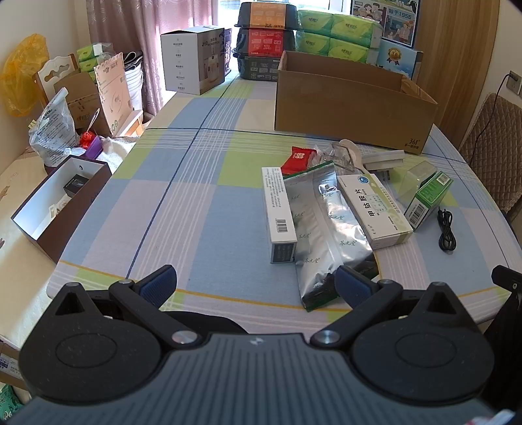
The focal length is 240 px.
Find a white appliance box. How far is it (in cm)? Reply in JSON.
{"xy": [192, 60], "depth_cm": 53.4}
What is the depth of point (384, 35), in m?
0.554
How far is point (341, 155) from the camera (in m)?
0.384
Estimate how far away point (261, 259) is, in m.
0.268
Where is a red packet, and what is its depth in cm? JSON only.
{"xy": [299, 159], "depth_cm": 37.3}
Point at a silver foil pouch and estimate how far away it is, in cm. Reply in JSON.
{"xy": [326, 235], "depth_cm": 23.6}
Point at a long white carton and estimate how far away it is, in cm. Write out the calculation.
Position in the image: (279, 212)
Opposite edges: (266, 215), (291, 213)
Size in pixels = sqrt((291 - 266)^2 + (215 - 213)^2) = 25 px
Physical size ≈ 2.8 cm
Depth = focal length * physical size / size in pixels = 240 * 2.8 / 25 = 26.9 cm
